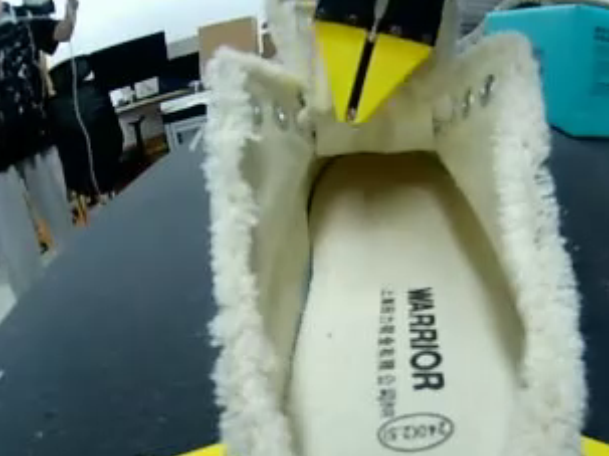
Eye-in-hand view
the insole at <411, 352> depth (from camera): 10.6 cm
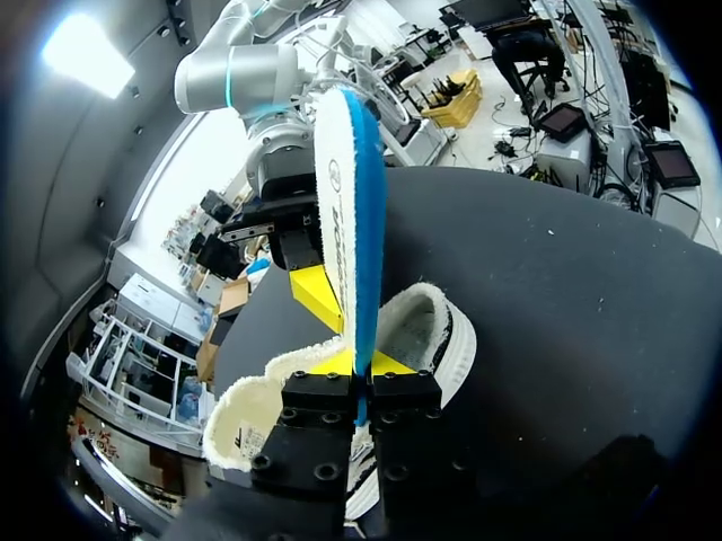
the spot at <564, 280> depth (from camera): 13.2 cm
